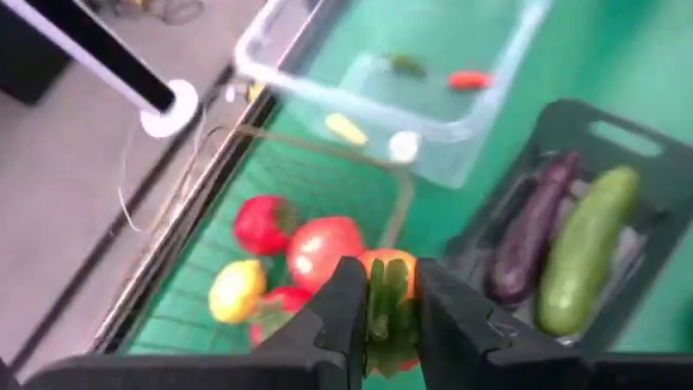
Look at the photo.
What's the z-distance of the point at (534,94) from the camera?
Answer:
43.9 centimeters.
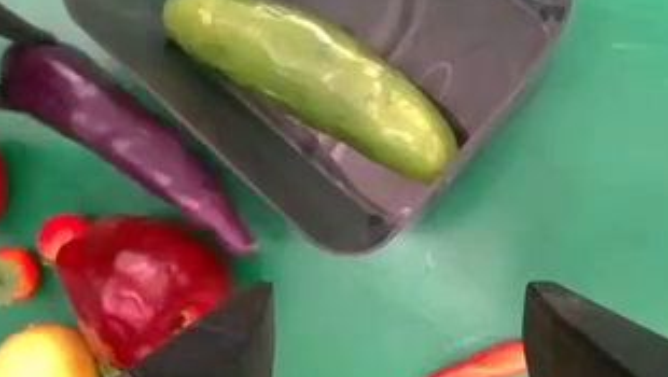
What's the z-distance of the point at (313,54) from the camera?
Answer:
31.7 centimeters.
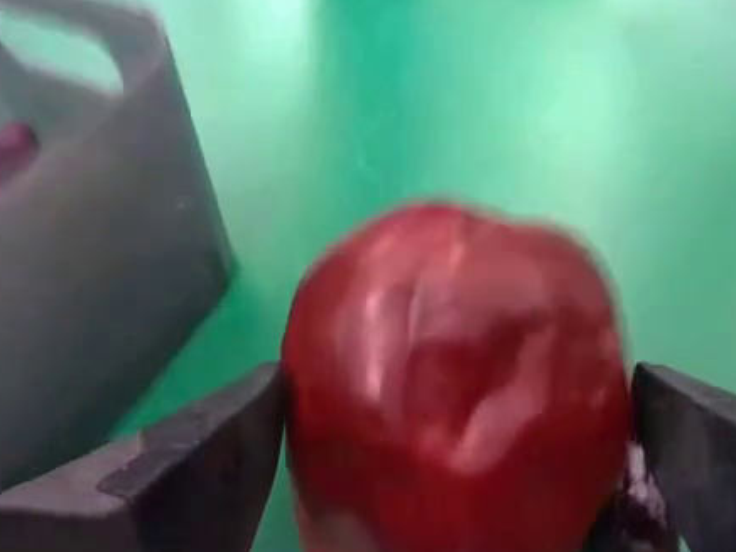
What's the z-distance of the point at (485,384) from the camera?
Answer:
8.5 centimeters.
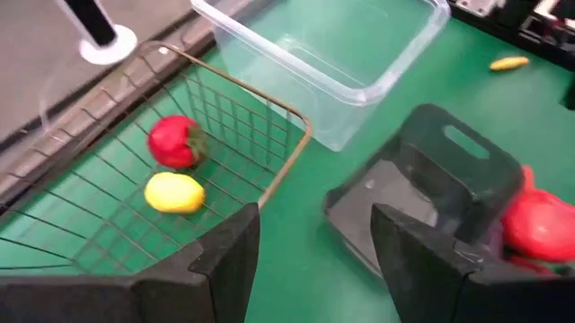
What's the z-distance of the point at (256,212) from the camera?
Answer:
9.9 centimeters.
